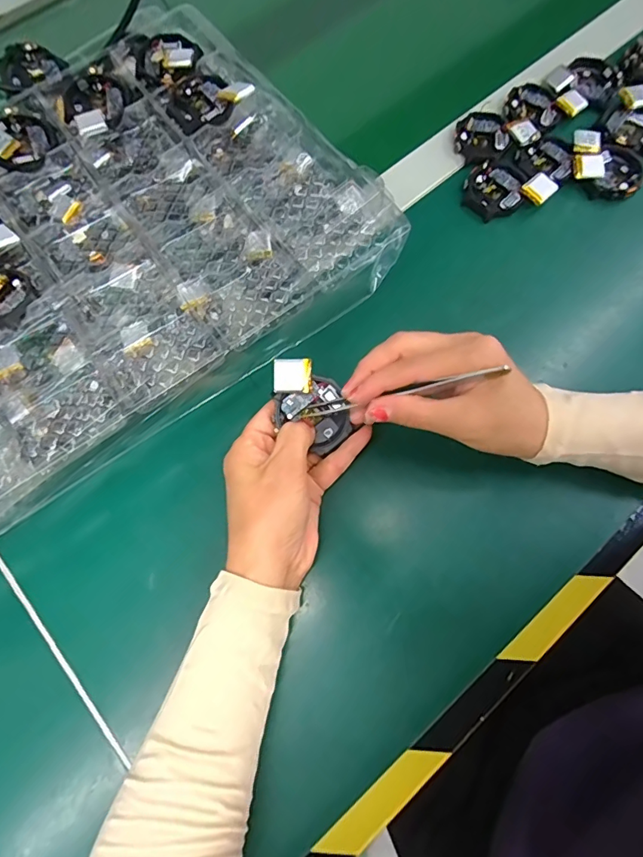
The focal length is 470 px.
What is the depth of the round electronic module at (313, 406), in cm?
29.2
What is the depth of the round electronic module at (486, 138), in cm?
40.2
